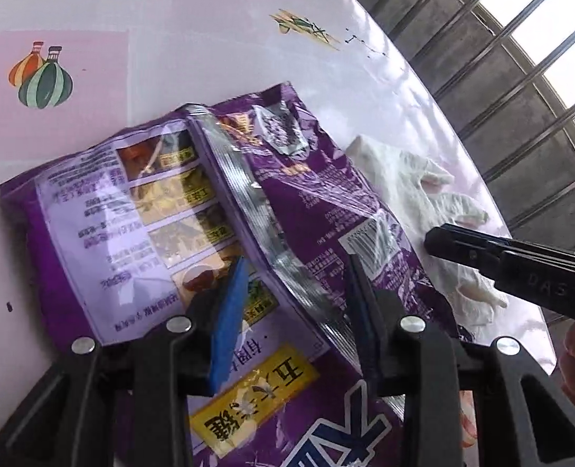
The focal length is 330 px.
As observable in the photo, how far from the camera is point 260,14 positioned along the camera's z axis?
23.1 cm

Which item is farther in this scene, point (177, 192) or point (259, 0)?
point (259, 0)

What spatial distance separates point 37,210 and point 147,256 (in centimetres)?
4.0

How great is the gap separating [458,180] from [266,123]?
20.0 cm

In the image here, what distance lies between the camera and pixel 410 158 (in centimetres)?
20.9

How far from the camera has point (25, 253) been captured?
0.092 meters

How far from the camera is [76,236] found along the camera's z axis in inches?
3.31

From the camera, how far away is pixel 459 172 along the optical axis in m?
0.271

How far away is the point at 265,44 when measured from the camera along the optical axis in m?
0.213

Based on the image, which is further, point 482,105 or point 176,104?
point 482,105

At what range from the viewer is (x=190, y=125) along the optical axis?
126mm

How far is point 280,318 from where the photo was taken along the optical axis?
0.124 metres

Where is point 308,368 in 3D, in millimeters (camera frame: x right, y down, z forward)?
(8, 53, 120)

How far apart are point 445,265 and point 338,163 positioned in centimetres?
9.9

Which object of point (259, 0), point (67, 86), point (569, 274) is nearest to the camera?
point (569, 274)

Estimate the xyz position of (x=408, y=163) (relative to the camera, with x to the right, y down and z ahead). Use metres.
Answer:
(0.083, -0.046, 0.207)

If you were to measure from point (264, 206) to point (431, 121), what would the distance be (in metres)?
0.239

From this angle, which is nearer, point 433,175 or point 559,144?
point 433,175

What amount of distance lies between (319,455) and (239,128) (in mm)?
145

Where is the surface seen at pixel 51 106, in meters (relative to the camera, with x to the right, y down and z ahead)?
(-0.114, -0.055, 0.115)

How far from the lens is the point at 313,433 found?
0.109 m

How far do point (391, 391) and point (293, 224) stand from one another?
3.38 inches

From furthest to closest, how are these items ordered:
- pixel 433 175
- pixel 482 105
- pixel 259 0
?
1. pixel 482 105
2. pixel 259 0
3. pixel 433 175
